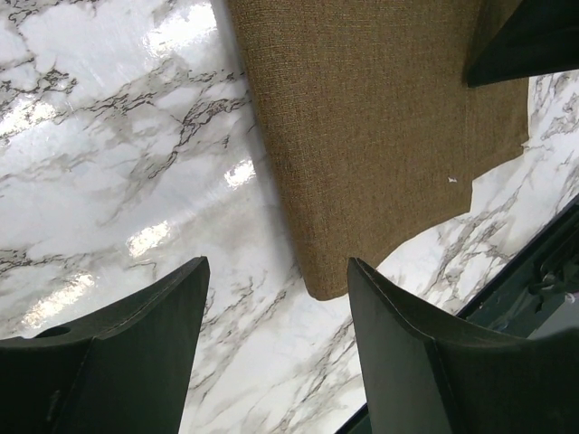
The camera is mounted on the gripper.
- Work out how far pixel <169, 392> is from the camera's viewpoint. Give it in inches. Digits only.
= 4
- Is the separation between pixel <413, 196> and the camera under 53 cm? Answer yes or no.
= yes
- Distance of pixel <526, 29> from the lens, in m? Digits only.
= 0.24
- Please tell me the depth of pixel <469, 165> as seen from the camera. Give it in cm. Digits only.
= 31
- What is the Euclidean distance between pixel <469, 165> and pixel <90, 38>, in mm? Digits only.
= 294
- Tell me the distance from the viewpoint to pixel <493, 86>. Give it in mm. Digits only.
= 297
